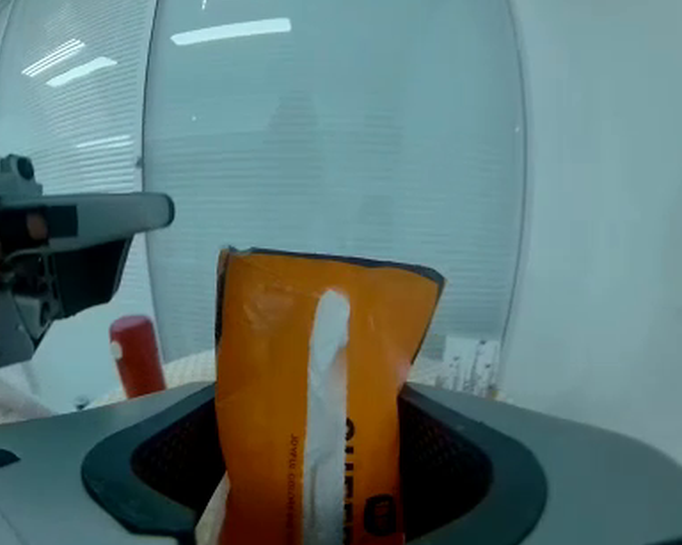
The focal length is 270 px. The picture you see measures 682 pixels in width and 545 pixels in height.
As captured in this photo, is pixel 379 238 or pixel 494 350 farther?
pixel 379 238

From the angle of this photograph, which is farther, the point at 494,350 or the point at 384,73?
the point at 384,73

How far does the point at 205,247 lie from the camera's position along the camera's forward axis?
68.0cm

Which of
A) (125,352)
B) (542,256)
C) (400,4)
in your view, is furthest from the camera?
(542,256)

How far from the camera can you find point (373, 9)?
52.2 centimetres

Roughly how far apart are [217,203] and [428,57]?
683mm

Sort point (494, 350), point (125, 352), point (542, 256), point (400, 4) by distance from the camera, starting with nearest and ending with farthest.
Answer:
point (125, 352)
point (494, 350)
point (400, 4)
point (542, 256)

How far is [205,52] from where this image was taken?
53.0 cm

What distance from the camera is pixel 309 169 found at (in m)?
0.637

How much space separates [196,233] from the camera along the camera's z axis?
0.667 meters

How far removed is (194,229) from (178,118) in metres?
0.319

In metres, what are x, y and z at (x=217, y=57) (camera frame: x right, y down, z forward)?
(-0.318, -0.573, 0.538)

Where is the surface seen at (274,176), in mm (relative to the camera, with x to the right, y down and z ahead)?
(-167, -243, 637)

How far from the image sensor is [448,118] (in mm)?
610

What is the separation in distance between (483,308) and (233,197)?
769 mm

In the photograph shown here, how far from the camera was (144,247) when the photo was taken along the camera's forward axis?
0.662 meters

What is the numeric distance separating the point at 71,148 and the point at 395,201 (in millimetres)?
1059

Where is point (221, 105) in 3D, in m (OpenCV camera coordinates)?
(-0.306, -0.435, 0.577)

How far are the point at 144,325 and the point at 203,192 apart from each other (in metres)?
0.468

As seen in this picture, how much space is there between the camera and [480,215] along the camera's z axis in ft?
2.234

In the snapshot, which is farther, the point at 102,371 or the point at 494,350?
the point at 102,371

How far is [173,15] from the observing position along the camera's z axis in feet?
1.589

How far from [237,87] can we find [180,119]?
18.2 cm
